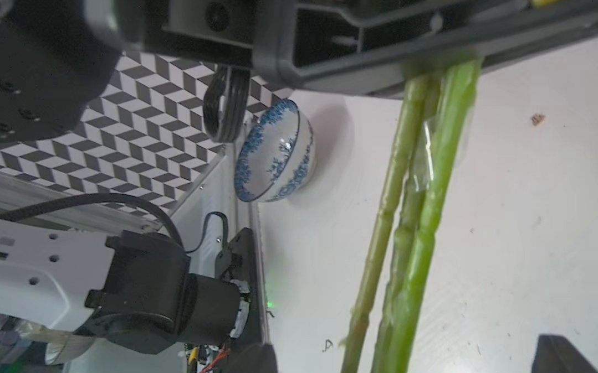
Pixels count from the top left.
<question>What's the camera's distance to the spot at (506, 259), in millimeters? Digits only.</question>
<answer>231</answer>
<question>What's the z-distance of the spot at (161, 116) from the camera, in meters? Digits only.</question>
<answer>0.619</answer>
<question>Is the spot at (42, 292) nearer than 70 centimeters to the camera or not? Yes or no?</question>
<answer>yes</answer>
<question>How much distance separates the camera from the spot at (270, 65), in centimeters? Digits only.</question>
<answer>8.5</answer>
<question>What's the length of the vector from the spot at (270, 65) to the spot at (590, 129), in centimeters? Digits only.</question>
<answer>23.3</answer>
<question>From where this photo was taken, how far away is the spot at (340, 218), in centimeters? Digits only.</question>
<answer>38.8</answer>
